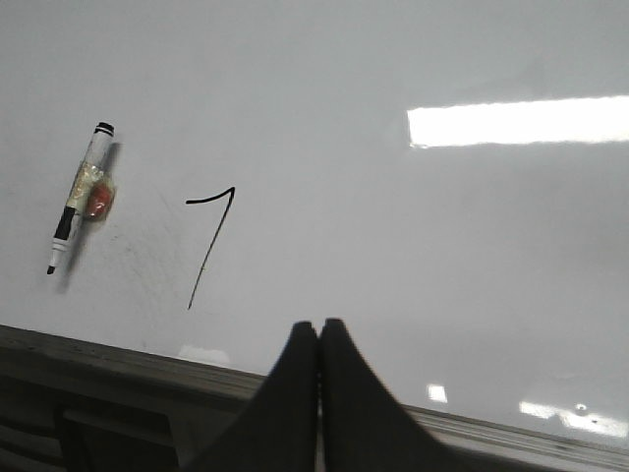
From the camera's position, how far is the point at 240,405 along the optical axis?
331 mm

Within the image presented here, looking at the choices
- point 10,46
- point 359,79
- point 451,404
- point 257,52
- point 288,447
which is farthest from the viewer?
point 10,46

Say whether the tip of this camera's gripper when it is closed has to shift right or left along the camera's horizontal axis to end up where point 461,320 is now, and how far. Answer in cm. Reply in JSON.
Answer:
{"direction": "right", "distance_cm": 8.9}

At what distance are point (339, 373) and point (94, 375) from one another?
356 millimetres

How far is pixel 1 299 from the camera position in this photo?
1.432ft

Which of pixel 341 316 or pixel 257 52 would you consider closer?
pixel 341 316

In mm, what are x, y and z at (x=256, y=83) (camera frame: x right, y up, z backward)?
(-53, 121, -411)

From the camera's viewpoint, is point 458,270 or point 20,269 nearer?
point 458,270

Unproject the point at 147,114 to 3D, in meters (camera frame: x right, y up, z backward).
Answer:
(-0.155, 0.101, -0.441)

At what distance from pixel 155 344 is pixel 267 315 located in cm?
9.5

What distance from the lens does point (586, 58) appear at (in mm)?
325

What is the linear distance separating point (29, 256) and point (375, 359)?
1.079ft

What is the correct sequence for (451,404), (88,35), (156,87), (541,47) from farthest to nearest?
(88,35) > (156,87) > (541,47) > (451,404)

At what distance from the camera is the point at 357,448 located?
2.55 inches

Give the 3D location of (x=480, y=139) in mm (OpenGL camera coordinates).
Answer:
(111, 60, -333)

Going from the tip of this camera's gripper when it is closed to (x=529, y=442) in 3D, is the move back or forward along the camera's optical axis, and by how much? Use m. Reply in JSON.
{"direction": "forward", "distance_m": 0.152}

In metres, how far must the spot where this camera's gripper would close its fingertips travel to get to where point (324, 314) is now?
0.22

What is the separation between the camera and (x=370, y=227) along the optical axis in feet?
1.12

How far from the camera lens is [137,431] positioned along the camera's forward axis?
0.47 metres

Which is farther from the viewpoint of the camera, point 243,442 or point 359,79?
point 359,79

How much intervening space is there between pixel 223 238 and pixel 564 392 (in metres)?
0.25

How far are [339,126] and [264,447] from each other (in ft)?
1.07

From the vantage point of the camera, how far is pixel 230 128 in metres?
0.41

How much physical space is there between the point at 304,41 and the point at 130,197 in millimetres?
200

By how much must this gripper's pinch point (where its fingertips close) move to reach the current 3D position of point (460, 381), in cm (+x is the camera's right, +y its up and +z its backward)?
(8.5, -6.2, -17.5)

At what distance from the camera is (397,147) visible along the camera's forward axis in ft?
1.15

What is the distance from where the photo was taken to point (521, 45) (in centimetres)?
34.2
